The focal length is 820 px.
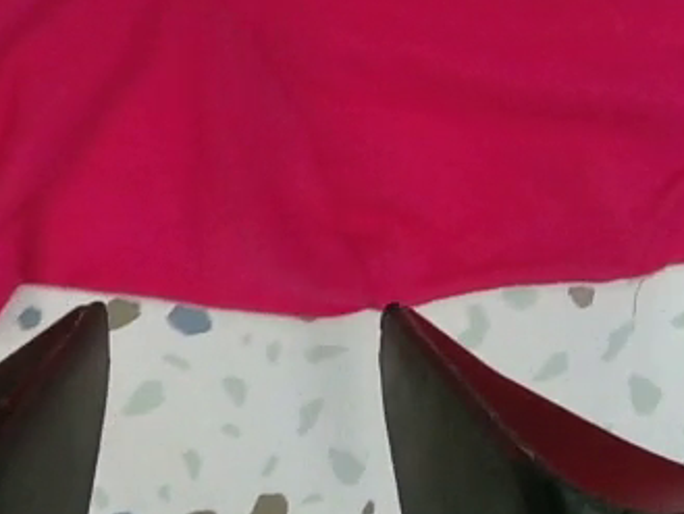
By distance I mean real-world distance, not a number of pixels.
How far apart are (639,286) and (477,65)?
109 millimetres

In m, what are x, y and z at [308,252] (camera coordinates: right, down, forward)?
(-0.012, -0.002, 0.281)

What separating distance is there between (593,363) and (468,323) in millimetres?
54

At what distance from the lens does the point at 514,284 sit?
11.87 inches

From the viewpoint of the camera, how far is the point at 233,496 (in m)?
0.33

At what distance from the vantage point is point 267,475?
32.8 cm

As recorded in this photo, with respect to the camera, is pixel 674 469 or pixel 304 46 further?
pixel 304 46

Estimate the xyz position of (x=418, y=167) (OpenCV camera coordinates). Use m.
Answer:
(0.025, -0.030, 0.274)

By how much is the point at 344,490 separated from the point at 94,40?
202mm

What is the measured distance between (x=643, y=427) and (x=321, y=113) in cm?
18.9

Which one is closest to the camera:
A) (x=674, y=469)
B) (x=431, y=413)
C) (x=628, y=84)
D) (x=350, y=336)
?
(x=674, y=469)

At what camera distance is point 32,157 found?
249 mm

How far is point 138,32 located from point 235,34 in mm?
30

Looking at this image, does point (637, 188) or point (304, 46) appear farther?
point (637, 188)

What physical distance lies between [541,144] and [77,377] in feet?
0.65

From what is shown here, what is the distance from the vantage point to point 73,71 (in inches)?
9.47

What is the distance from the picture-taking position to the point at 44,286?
10.74 inches

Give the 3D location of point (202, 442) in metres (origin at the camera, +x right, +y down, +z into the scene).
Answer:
(-0.054, 0.072, 0.316)

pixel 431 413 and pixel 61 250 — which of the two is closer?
pixel 431 413

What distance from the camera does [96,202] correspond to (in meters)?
0.26

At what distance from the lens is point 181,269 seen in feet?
0.91

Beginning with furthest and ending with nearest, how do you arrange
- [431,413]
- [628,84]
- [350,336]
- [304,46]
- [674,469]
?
[350,336]
[628,84]
[304,46]
[431,413]
[674,469]

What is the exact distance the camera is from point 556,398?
1.085ft
